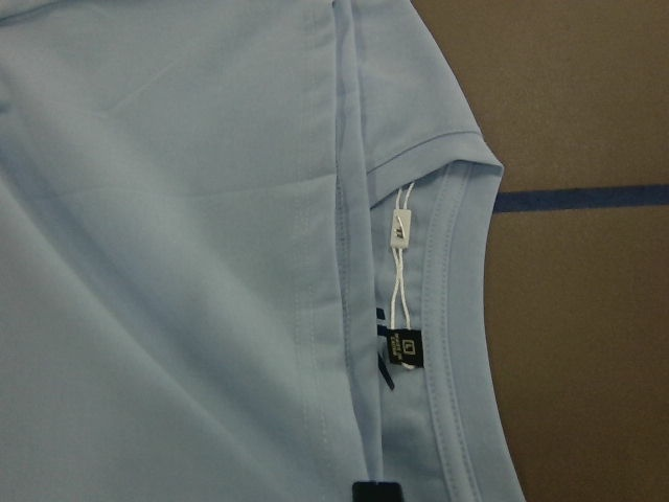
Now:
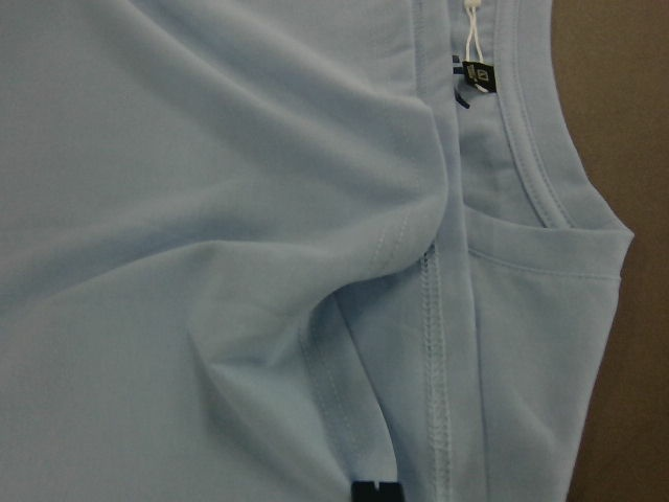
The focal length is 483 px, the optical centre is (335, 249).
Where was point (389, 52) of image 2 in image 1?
[306, 302]
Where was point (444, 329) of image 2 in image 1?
out of view
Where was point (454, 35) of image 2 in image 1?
[379, 284]
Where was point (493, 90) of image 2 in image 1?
[421, 365]
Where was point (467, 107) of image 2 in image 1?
[392, 387]
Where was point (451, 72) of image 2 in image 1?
[374, 334]
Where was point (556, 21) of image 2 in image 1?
[490, 276]
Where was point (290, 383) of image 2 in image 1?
out of view
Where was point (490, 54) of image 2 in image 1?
[418, 314]
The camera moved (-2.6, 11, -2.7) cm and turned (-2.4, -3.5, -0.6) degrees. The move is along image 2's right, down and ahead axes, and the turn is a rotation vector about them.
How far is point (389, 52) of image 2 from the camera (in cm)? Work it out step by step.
In image 1: (306, 302)
Lens distortion: small
Corrected for the turn = (306, 302) rotated by (2.4, 3.5, 0.6) degrees = (335, 281)
Disparity in y = 281 − 52 = 229 px
Pixels from centre = 281 − 249 = 32 px
Depth = (focal length × move down − pixels from centre × move ahead) ÷ disparity = (483 × 11 − 32 × (-2.7)) ÷ 229 = (5313 − (-86.4)) ÷ 229 = 5399.4 ÷ 229 = 23.6 cm
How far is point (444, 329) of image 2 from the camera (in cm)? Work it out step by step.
In image 1: out of view, so can't triangulate
Estimated depth ≈ 18.2 cm
